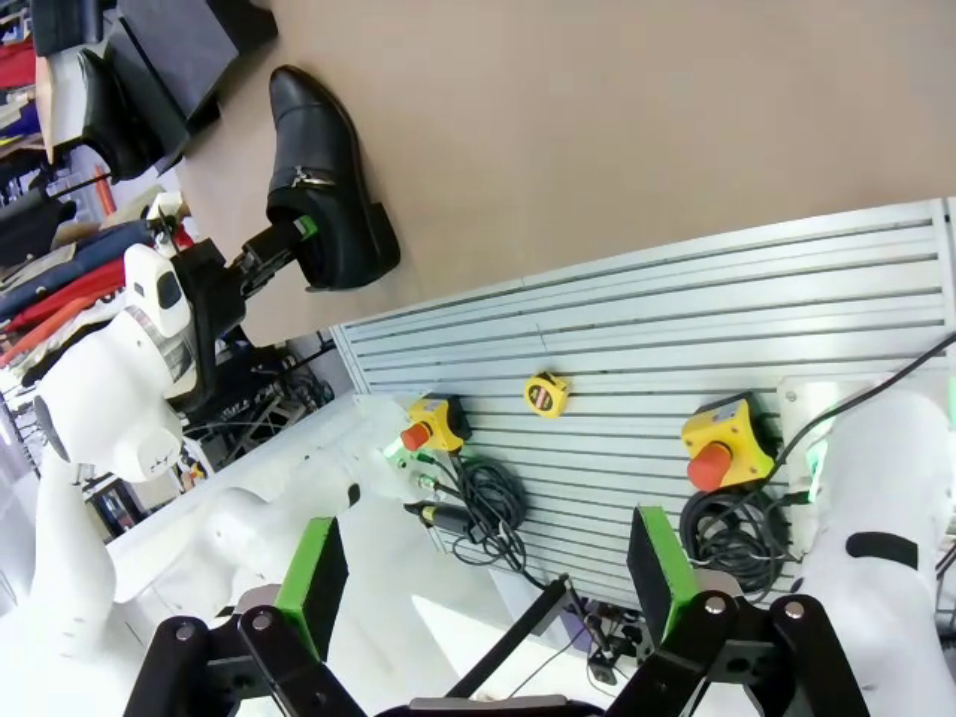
If the black glossy shoe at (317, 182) is tapped gently on its right side as the camera sees it, so it shifts a bit, are the yellow tape measure and the black glossy shoe closer together or further apart afterwards? further apart
Which way, left or right in the image, would the yellow tape measure be shoved if the black glossy shoe were pushed straight into it? right
Reading the photo as a north-up map, which of the black glossy shoe or the yellow tape measure would you reach first when walking in from its southern edge? the yellow tape measure
